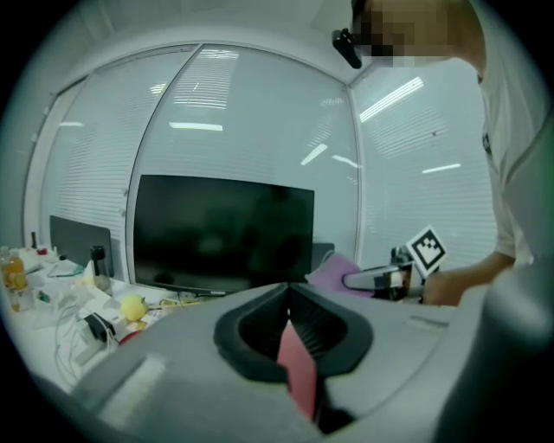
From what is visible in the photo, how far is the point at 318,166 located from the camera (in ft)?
2.28

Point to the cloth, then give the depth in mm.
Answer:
(330, 271), 242 mm

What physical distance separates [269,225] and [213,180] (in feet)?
0.77

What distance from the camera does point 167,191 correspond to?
0.34 m

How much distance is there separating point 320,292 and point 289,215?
36.5 centimetres

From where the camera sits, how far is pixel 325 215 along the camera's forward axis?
71.1 cm

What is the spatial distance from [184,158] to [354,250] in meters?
1.08

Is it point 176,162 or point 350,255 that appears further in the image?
point 350,255

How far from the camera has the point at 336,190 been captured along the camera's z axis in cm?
73.3

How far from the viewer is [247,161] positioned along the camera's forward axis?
57.0 centimetres

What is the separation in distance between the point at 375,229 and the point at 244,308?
0.86m

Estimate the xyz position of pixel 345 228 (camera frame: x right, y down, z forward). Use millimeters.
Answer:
(391, 52, 760)

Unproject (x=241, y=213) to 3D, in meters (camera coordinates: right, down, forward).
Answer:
(-0.131, -0.023, 0.401)

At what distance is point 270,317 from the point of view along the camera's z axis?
0.08 meters

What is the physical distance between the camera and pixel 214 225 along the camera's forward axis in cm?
37.7

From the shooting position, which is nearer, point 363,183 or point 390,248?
point 390,248

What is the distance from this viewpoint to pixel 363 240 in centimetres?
76.6

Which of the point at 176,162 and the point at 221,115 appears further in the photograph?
the point at 221,115
